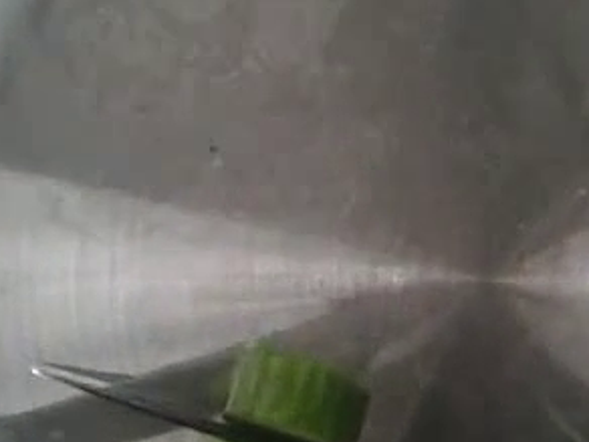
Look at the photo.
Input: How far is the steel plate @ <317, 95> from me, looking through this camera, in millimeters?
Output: 209 millimeters
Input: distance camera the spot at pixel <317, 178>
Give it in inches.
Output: 8.1 inches
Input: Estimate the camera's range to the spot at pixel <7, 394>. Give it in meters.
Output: 0.185 meters
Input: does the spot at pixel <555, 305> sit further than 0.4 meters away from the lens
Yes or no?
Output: no
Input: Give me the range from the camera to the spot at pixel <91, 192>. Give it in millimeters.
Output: 194 millimeters
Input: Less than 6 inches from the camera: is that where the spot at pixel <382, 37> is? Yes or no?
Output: no
